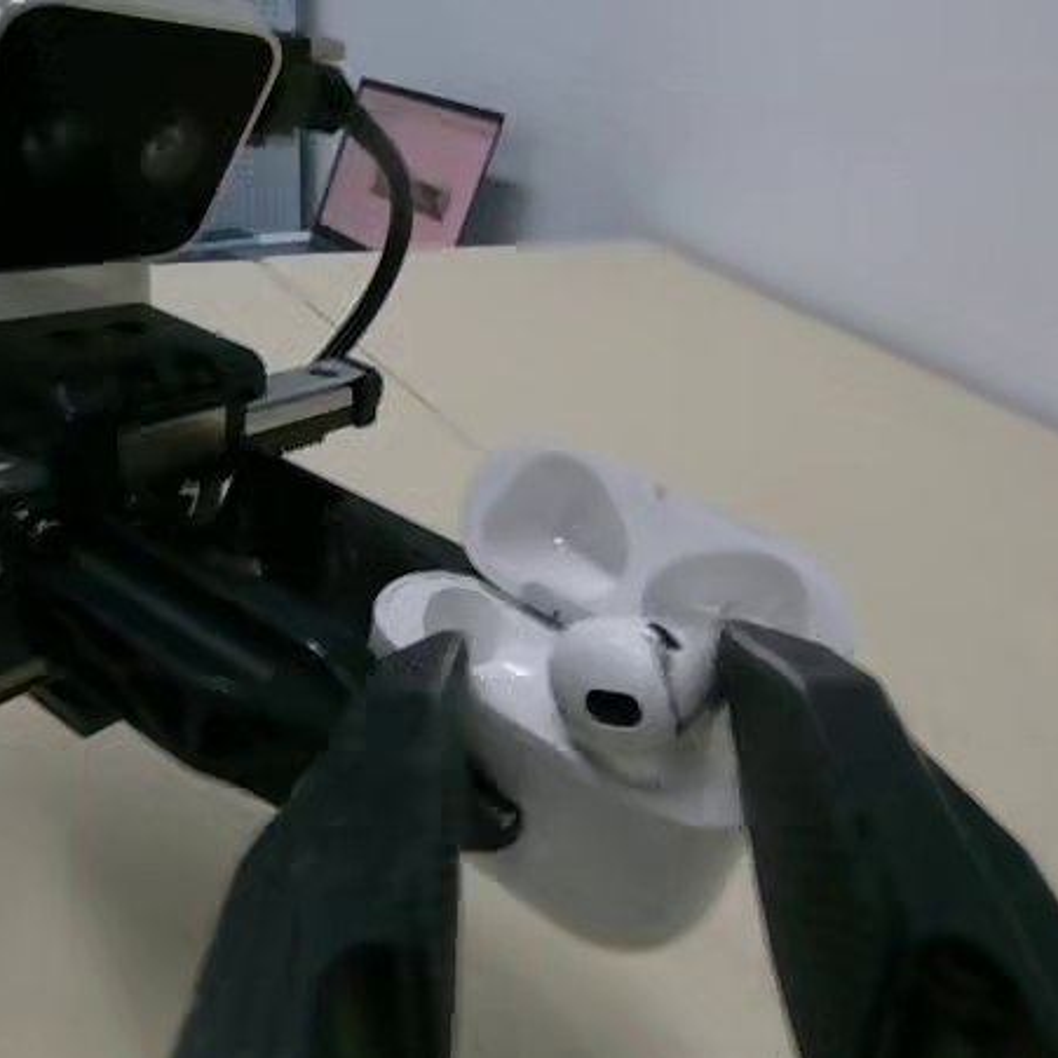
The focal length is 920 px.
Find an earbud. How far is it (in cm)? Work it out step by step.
Pixel: (634, 681)
Edge pixels: (552, 679), (700, 717)
Size in pixels = sqrt((700 - 552)^2 + (717 - 679)^2) = 153 px
Real size ≈ 1.6 cm
Distance = focal length * real size / size in pixels = 920 * 1.6 / 153 = 9.6 cm
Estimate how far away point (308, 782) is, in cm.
7.2
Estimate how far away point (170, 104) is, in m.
0.124
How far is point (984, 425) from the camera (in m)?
0.614
